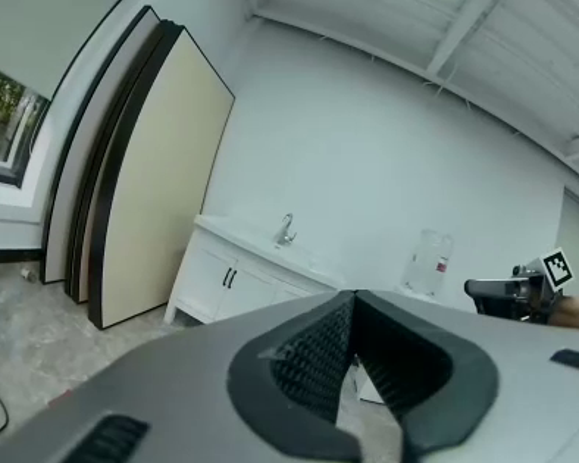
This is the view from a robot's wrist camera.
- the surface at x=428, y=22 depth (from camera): 1.06 metres
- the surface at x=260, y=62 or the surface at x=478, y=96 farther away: the surface at x=260, y=62
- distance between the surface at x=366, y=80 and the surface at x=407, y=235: 1.54 metres
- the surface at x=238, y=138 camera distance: 1.94 metres
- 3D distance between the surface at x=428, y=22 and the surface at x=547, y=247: 2.70 metres
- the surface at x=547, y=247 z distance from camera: 1.44 metres
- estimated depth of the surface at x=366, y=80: 1.70 metres
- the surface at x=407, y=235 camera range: 1.73 metres
